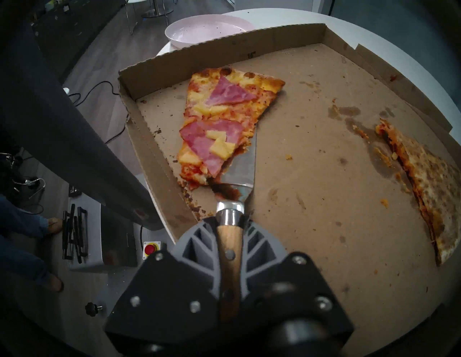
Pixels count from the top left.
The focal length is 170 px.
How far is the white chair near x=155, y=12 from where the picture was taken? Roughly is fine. About 250 centimeters.
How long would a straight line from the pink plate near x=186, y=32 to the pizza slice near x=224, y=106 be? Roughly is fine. Just about 30 centimeters.
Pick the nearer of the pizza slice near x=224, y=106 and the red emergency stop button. The pizza slice is in front.
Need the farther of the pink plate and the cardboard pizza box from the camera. The pink plate, I'd say.
